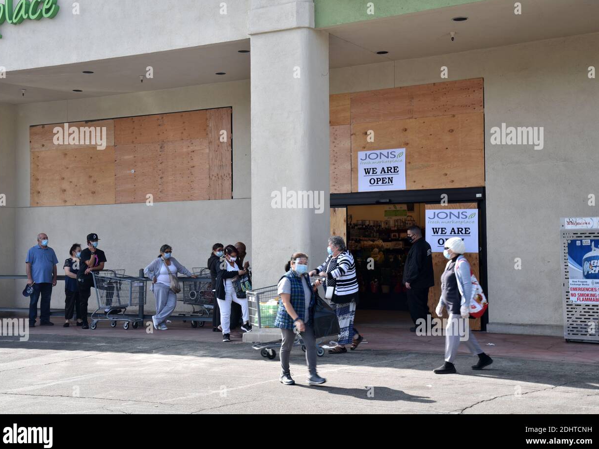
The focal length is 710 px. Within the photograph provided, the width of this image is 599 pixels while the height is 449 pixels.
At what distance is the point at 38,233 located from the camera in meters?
20.3

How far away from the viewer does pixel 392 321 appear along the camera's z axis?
1667cm

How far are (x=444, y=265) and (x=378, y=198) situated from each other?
214 centimetres

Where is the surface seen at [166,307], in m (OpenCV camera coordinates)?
(-2.98, 1.86, 16.00)

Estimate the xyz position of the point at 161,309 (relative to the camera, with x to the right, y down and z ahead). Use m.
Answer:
(-3.11, 1.92, 16.01)

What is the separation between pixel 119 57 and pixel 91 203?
561 centimetres

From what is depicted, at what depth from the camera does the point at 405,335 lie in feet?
47.0

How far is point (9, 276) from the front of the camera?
59.0 ft

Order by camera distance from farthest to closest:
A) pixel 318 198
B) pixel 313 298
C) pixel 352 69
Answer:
pixel 352 69
pixel 318 198
pixel 313 298

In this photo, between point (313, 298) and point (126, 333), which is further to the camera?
point (126, 333)

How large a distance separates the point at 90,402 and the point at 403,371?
14.3 feet

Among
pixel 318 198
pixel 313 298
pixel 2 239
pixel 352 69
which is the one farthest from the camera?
pixel 2 239

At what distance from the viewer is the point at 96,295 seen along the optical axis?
57.7 ft

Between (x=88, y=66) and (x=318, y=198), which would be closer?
(x=318, y=198)

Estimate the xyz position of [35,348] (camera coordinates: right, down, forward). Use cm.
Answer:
(-502, 236, 1351)

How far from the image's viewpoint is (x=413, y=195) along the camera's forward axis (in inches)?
614

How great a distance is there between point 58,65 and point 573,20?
1085cm

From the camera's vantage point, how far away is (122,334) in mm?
15291

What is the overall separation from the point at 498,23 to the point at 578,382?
22.9 feet

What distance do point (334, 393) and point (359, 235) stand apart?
10624 mm

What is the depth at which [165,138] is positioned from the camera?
18783 millimetres

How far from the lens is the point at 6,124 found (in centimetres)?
2050

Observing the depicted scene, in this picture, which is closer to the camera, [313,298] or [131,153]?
[313,298]
